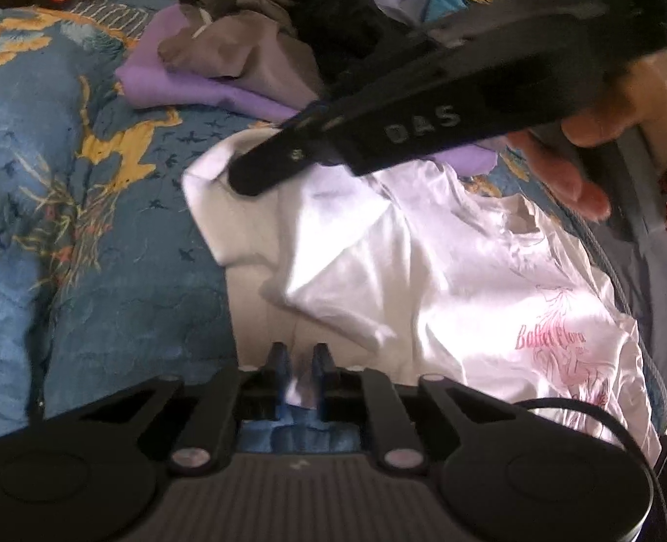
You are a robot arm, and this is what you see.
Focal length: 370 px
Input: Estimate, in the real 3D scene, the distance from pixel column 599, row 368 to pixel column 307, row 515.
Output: ~34.7 cm
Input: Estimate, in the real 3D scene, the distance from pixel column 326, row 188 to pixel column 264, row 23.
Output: ~19.0 cm
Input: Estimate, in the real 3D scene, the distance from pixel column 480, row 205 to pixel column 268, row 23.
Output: ~26.8 cm
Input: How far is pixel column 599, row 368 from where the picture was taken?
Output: ~27.1 cm
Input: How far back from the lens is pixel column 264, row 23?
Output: ~24.7 cm
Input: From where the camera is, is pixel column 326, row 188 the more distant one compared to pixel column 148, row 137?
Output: no
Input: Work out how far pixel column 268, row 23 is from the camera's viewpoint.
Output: ~24.8 cm
